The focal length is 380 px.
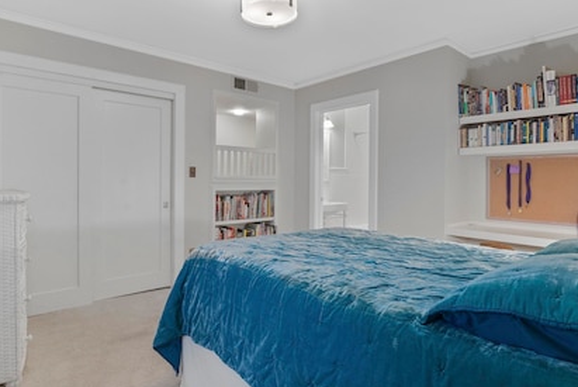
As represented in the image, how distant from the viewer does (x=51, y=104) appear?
3.23 metres

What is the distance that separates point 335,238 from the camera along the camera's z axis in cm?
230

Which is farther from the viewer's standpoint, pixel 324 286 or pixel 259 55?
pixel 259 55

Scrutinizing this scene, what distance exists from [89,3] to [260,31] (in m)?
1.34

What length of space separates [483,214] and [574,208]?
75cm

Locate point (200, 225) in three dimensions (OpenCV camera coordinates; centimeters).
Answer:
(-98, 36, 416)

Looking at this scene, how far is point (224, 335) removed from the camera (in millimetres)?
1564

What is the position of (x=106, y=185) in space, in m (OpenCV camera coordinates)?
(-1.71, -0.08, 3.54)

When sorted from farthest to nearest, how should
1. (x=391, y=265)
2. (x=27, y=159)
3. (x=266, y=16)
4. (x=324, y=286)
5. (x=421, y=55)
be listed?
(x=421, y=55) → (x=27, y=159) → (x=266, y=16) → (x=391, y=265) → (x=324, y=286)

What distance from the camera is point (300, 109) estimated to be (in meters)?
4.98

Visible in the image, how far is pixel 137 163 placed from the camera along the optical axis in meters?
3.74

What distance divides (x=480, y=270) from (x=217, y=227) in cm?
329

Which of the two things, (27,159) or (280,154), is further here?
(280,154)

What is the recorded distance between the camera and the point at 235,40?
3.53m

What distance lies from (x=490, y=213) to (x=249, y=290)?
3.16m

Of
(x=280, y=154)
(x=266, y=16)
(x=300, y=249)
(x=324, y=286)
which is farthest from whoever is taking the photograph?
(x=280, y=154)

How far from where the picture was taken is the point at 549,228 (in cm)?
338

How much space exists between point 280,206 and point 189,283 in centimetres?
306

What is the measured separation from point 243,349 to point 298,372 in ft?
1.08

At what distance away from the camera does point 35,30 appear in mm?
3129

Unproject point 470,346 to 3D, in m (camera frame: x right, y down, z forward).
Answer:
(0.38, 0.32, 0.80)

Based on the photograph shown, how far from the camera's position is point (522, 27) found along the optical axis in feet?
10.6

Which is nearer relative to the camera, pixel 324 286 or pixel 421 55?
pixel 324 286
